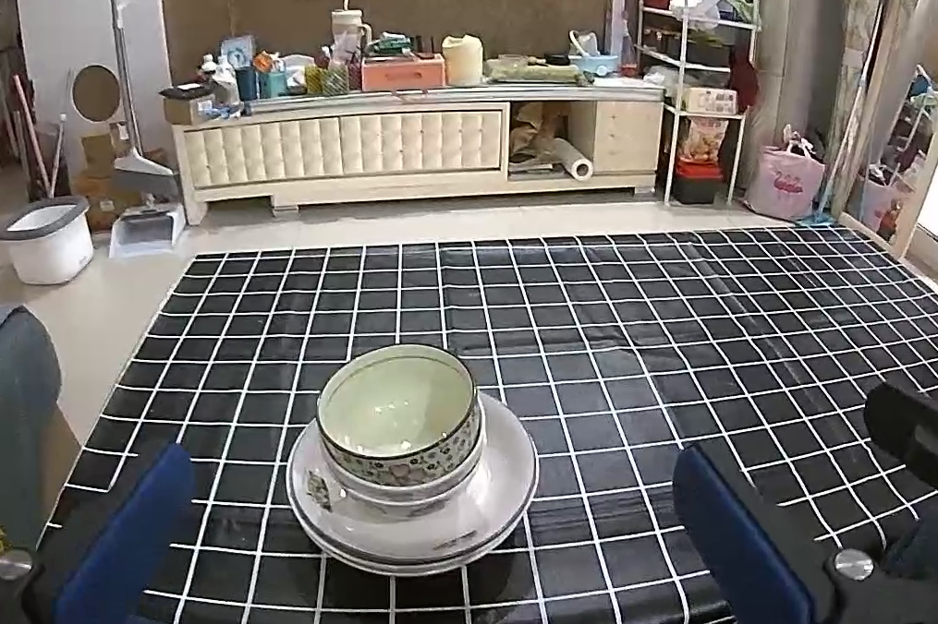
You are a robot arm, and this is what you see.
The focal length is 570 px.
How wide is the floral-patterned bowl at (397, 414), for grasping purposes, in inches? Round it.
4 in
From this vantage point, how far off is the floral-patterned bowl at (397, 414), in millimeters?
367 mm
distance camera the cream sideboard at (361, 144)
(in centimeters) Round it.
182 cm
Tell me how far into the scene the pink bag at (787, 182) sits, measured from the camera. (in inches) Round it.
70 in
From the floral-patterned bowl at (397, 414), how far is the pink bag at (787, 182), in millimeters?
1988 mm
